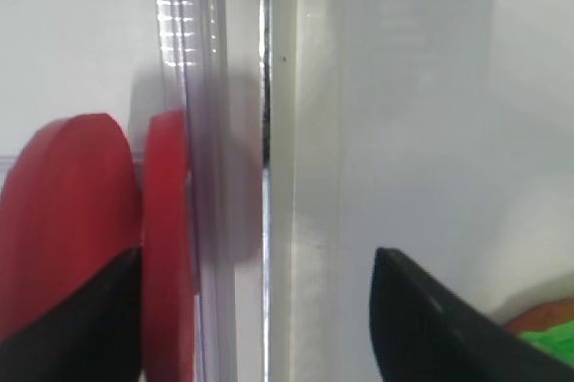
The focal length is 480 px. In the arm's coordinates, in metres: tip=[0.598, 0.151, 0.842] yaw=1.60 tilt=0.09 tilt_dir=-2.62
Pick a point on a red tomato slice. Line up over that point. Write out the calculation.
Red tomato slice: at (68, 214)
Going straight down, the gripper lands at: (266, 186)
Gap right in the picture ≈ -0.047 m
Gap up in the picture ≈ 0.014 m (measured parallel to the ground, though from here the point appears below the landing spot)
Picture right, in the arm's axes = (cos(yaw), sin(yaw)) = (cos(1.60), sin(1.60)) = (-0.029, 1.000)
Picture up, in the arm's axes = (-sin(yaw), cos(yaw)) = (-1.000, -0.029)
Move = gap right × picture right + gap up × picture up = -0.047 × (-0.029, 1.000) + 0.014 × (-1.000, -0.029) = (-0.013, -0.047) m
Target = tip + move = (0.598, 0.151) + (-0.013, -0.047) = (0.585, 0.104) m
Length of the move = √((-0.013)² + (-0.047)²) = 0.049 m
Lined up already (within 0.02 m)? 0.049 ≥ 0.02, so no
